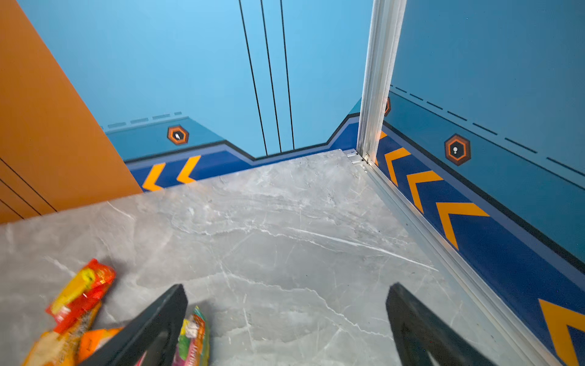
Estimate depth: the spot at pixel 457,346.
6.0 centimetres

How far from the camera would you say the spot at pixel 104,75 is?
37.3 centimetres

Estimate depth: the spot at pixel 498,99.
26.0 centimetres

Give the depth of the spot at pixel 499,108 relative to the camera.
26.0 centimetres

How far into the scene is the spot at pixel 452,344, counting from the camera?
6.0 centimetres

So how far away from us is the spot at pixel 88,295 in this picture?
29.3 centimetres

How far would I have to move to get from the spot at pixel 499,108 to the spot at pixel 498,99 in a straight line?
1.1 centimetres

